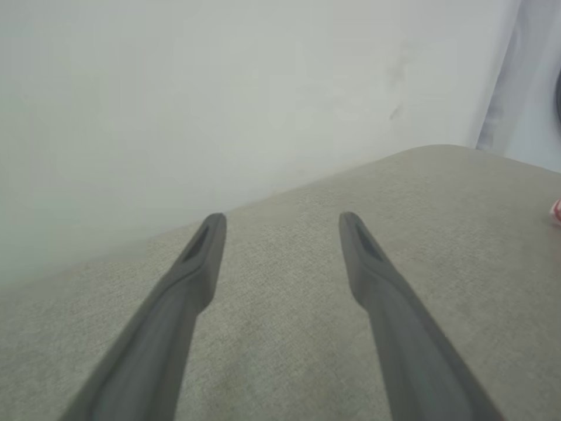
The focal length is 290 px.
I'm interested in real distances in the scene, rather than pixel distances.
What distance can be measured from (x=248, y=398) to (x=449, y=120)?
87.4 cm

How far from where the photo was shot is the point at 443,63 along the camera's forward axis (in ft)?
2.199

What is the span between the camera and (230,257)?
0.870 ft

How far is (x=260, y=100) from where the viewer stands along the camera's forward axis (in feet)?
1.526

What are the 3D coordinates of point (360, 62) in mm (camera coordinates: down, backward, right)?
(-290, -540, 155)

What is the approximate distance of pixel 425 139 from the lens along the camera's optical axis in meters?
0.759

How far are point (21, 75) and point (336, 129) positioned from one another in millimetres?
482

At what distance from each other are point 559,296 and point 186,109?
0.458 metres

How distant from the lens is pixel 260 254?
266 mm

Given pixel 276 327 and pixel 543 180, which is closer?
pixel 276 327

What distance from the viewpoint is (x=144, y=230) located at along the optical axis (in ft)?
1.486

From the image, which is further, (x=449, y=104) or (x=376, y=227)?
(x=449, y=104)

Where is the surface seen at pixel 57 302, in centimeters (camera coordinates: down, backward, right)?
(7.4, -23.5, -18.0)

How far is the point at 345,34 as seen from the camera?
49.8 centimetres

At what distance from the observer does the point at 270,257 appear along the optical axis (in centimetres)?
26.0

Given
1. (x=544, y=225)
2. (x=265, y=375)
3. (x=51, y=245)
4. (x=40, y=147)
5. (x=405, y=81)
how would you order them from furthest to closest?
(x=405, y=81), (x=51, y=245), (x=40, y=147), (x=544, y=225), (x=265, y=375)

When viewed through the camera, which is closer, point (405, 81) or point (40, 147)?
point (40, 147)

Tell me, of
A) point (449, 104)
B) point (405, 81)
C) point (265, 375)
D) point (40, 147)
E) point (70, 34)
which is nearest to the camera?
point (265, 375)

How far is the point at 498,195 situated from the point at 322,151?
0.325 meters

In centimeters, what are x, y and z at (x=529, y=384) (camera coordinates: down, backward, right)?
(10.0, -15.3, 14.2)

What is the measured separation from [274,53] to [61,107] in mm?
301

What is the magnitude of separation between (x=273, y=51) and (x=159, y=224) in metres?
0.328

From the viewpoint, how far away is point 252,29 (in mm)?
412
